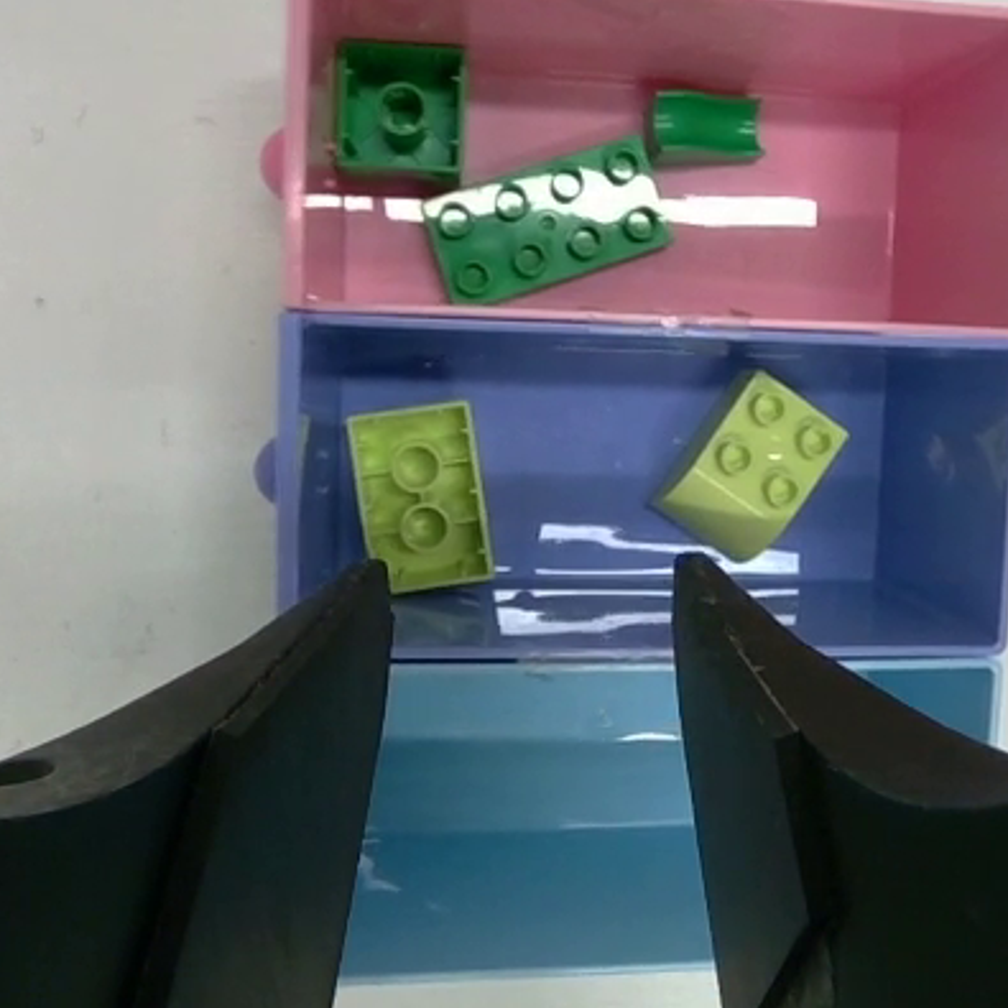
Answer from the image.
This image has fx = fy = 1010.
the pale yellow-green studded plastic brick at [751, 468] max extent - 4.8 cm
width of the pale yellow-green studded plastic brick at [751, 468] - 3.3 cm
